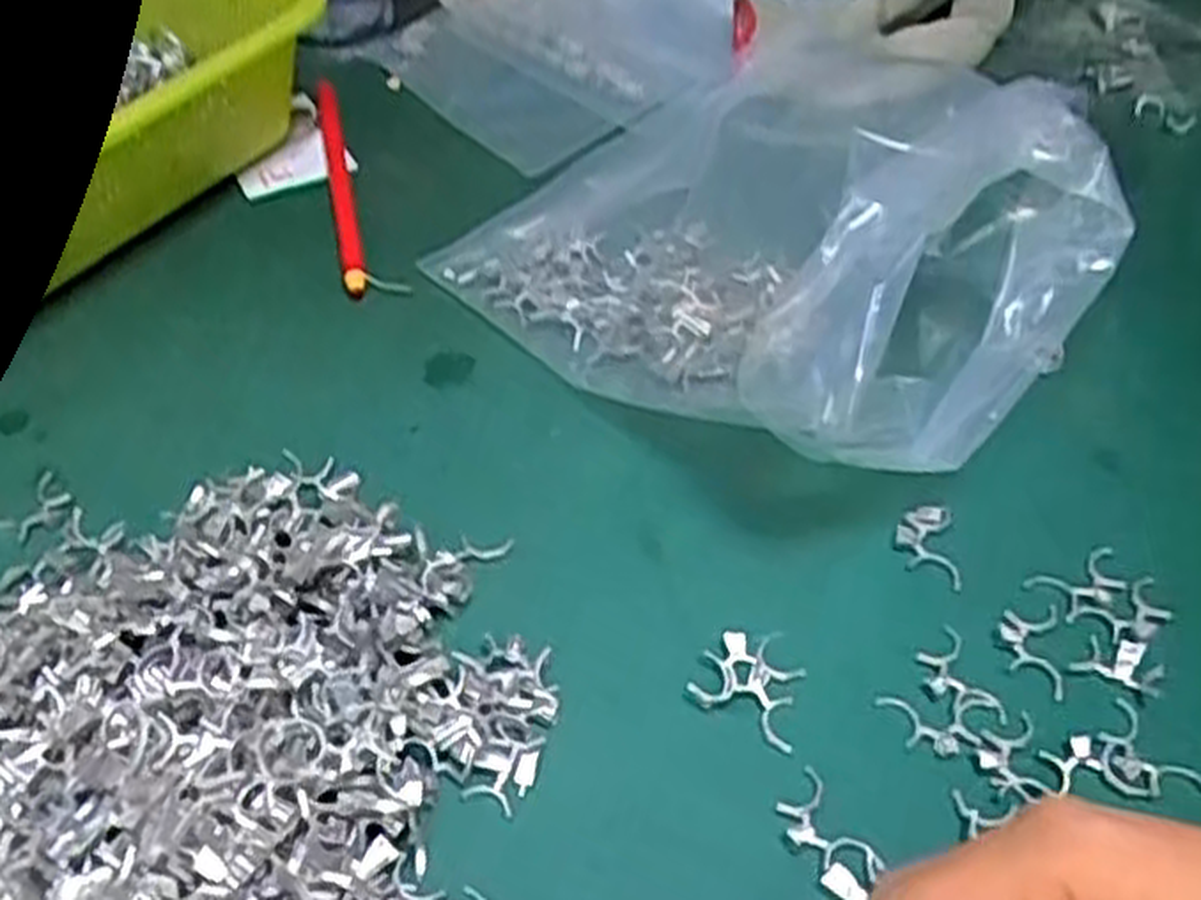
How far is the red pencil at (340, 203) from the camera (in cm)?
55.2
